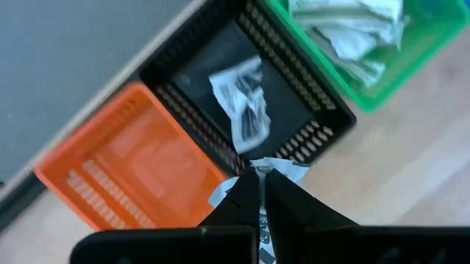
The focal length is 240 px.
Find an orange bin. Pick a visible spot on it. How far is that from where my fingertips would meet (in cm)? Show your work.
Where the fingertips would meet: at (259, 175), depth ≈ 11.0 cm
Orange bin: at (129, 172), depth ≈ 24.6 cm
Forward = object depth − fingertip depth = 24.6 − 11.0 = 13.6 cm
Right of the fingertips ≈ -12.2 cm
Down from the fingertips ≈ 2.1 cm
Total distance = √(forward² + right² + down²) = √(13.6² + (-12.2)² + 2.1²) = 18.4 cm
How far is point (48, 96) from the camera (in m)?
0.232
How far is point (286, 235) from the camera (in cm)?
6.9
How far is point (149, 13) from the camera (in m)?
0.224
